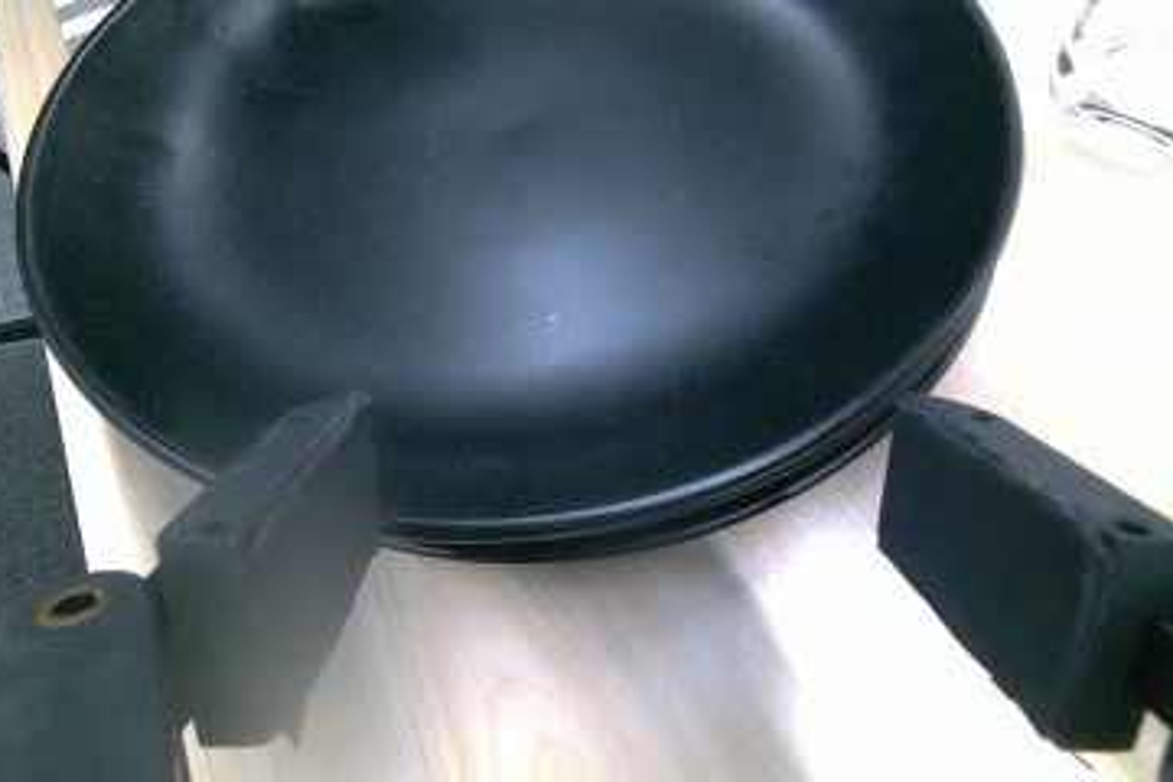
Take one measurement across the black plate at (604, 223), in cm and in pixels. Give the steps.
Actual span ≈ 19.4 cm
Edges: (27, 278), (988, 278)
Span in the image = 988 - 27 = 961 px
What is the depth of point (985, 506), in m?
0.08
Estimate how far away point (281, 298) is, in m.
0.17
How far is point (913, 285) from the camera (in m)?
0.13
